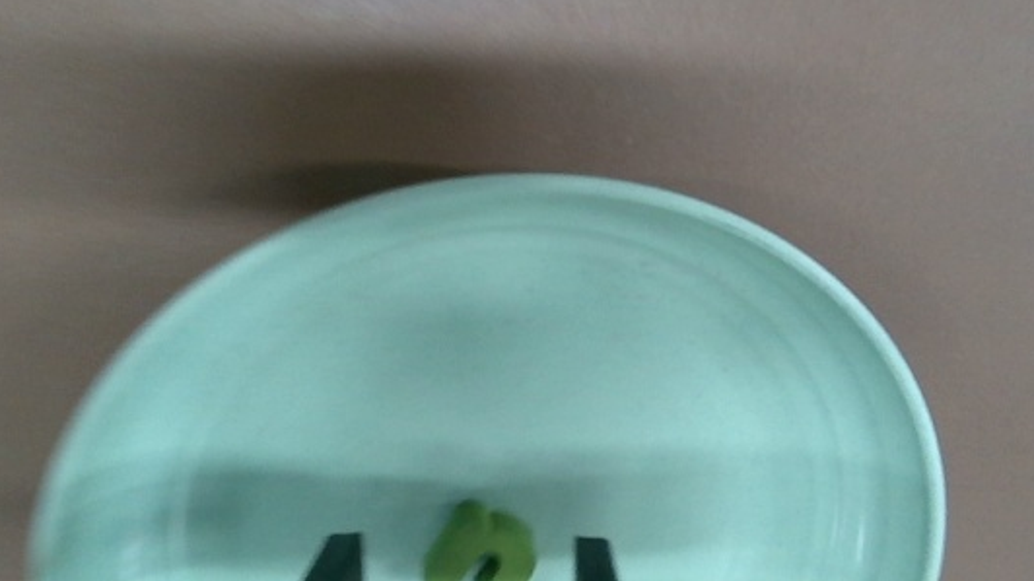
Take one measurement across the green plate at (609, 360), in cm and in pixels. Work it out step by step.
Actual span ~ 18.4 cm
Edge pixels: (53, 472), (939, 472)
Apparent span = 939 - 53 = 886 px
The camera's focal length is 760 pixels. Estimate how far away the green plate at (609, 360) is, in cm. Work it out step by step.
Distance = focal length * actual span / apparent span = 760 * 18.4 / 886 = 15.8 cm
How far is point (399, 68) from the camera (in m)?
0.151
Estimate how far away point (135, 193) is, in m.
0.154
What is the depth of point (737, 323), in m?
0.168
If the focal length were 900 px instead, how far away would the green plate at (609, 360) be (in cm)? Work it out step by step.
Distance = focal length * actual span / apparent span = 900 * 18.4 / 886 = 18.7 cm
